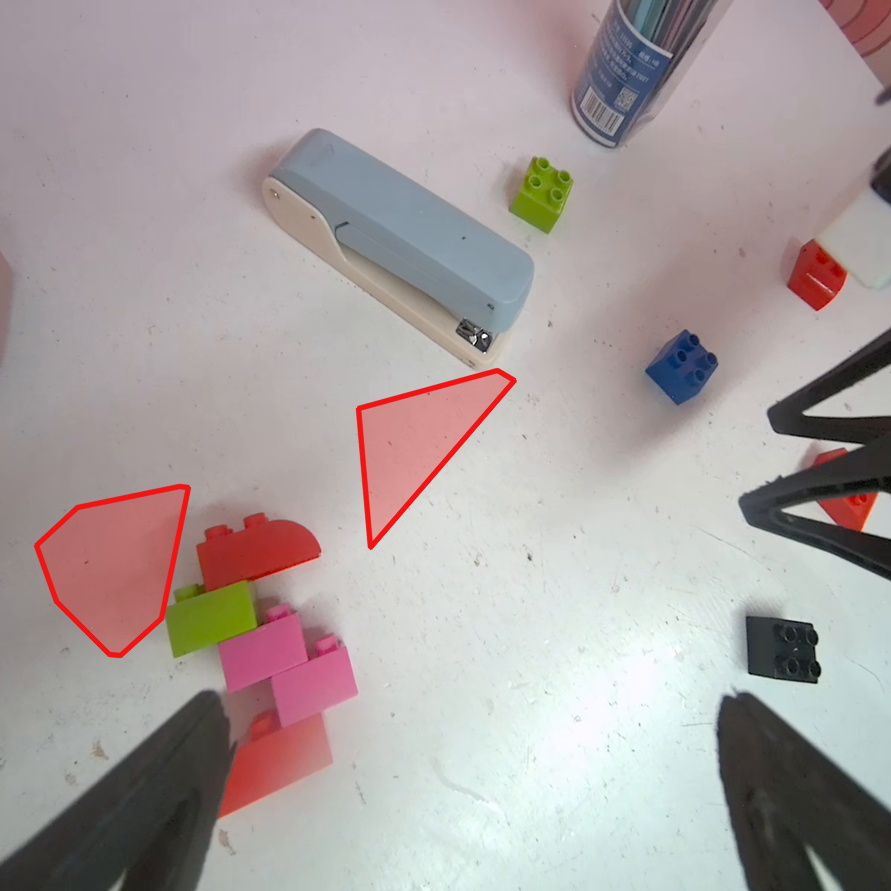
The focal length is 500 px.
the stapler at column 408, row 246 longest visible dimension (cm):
14
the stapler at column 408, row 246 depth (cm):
24
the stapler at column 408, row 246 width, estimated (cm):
6
